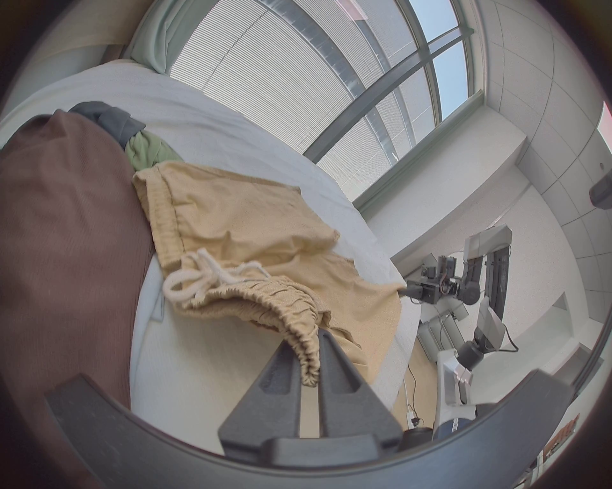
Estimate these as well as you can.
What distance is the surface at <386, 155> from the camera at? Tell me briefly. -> I'd estimate 170 centimetres.
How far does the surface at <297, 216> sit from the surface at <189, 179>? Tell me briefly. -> About 25 centimetres, straight-line.
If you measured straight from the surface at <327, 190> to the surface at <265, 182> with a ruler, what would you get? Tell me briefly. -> Estimated: 65 centimetres.
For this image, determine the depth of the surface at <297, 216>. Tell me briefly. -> Depth: 40 centimetres.
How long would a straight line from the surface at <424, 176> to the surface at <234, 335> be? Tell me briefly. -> Around 240 centimetres, point to point.
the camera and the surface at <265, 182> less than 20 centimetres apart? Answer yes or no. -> no
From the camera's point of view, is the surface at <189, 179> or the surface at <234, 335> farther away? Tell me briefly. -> That would be the surface at <189, 179>.
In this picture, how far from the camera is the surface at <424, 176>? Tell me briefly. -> It's 170 centimetres away.
